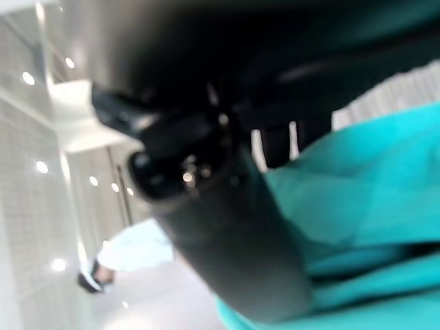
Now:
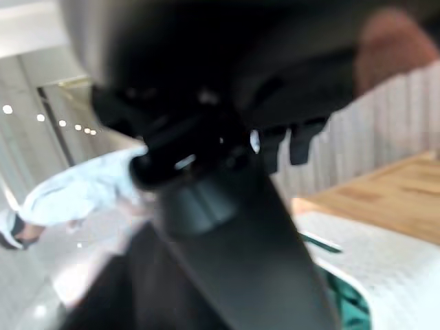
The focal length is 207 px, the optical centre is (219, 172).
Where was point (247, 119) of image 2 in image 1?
on the gripper
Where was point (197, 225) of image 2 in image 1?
moved
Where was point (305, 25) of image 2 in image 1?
on the gripper
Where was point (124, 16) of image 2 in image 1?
on the gripper
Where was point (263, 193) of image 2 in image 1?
on the gripper
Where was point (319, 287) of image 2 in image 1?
on the gripper
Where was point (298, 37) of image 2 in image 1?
on the gripper
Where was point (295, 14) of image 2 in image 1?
on the gripper
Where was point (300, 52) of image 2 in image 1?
on the gripper
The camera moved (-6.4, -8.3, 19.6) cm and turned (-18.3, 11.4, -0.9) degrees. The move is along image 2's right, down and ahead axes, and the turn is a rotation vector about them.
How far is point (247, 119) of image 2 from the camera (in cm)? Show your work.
Same point in image 1: it moves with the camera, so can't triangulate
Estimated depth: about 7.0 cm
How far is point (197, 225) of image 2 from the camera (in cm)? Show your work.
Same point in image 1: it moved, so can't triangulate
Estimated depth: about 6.2 cm
